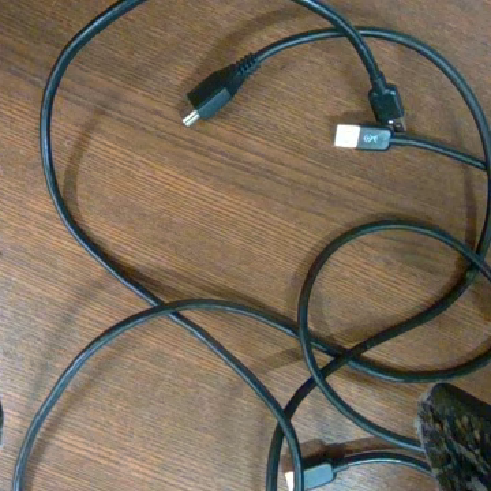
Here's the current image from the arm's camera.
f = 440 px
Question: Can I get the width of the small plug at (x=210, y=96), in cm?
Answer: 1.9 cm.

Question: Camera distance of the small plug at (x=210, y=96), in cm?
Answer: 23.9 cm.

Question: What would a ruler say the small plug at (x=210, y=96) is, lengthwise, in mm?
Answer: 52 mm.

